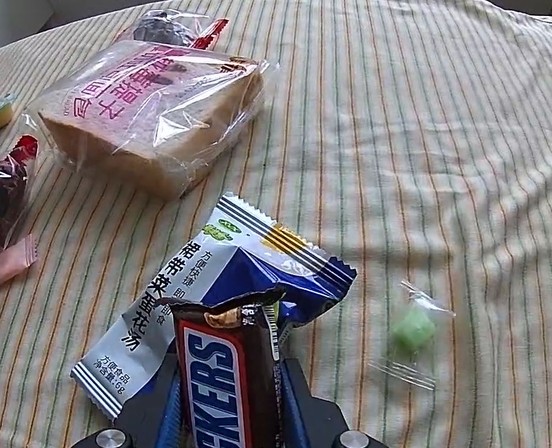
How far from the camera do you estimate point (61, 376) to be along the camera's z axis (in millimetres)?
130

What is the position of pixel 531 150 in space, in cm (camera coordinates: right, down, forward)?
(15.2, -4.7, 18.4)

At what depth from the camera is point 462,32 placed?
0.249m

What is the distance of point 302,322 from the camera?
128mm

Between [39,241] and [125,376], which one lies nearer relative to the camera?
[125,376]

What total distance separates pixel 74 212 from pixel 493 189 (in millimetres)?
212

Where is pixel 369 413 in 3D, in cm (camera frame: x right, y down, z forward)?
(3.5, 6.5, 11.9)

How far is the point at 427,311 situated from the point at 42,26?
0.905 metres

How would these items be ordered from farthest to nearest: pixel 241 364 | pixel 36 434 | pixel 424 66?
pixel 424 66 > pixel 36 434 > pixel 241 364

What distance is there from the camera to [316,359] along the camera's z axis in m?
0.131

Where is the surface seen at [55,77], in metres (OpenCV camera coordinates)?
(-0.173, -0.125, 0.254)

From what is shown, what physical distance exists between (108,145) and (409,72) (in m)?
0.184

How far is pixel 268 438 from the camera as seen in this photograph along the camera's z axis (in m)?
0.089

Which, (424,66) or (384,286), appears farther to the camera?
(424,66)

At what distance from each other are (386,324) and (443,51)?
0.676 feet

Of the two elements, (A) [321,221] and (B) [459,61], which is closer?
(A) [321,221]

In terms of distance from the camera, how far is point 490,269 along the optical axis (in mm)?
141

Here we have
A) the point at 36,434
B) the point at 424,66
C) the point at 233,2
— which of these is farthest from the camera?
the point at 233,2

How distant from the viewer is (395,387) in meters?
0.123

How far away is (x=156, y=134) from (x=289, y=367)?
0.110 meters

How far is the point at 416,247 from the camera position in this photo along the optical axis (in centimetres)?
15.1

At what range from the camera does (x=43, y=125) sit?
173 millimetres

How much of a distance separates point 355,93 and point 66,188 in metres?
0.173
